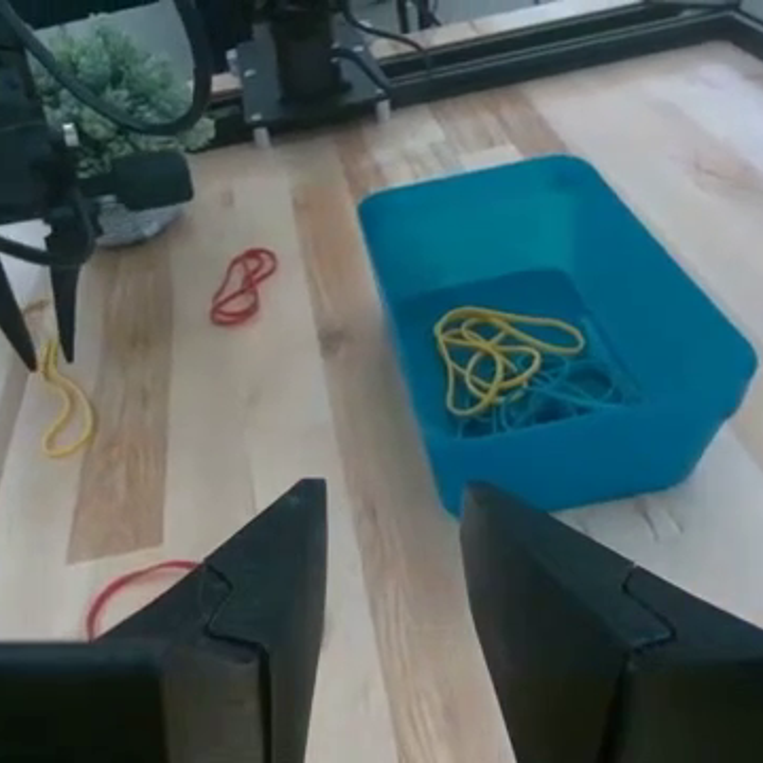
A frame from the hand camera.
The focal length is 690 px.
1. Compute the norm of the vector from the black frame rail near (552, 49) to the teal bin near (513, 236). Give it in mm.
313 millimetres
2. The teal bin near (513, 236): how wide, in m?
0.143 metres
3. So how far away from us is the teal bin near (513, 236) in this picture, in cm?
39.8 centimetres
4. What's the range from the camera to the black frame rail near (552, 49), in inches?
24.0 inches
